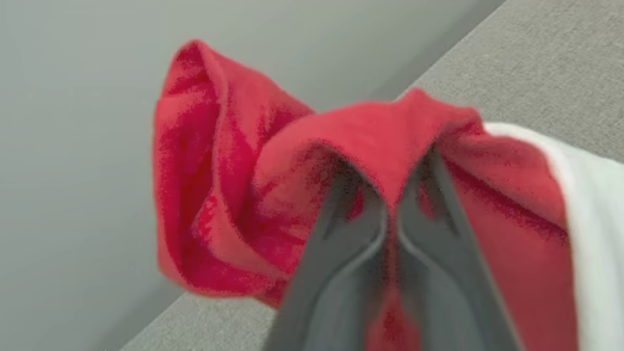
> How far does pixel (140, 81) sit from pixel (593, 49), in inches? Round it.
Straight line: 15 in.
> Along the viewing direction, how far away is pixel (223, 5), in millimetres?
I'd estimate 504 mm.
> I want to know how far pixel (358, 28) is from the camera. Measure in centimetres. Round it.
Depth: 58 cm.
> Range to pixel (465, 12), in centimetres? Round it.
Its depth is about 63 cm.
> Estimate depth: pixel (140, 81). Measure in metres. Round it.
I'd estimate 0.52 m.
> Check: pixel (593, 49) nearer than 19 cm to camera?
No.
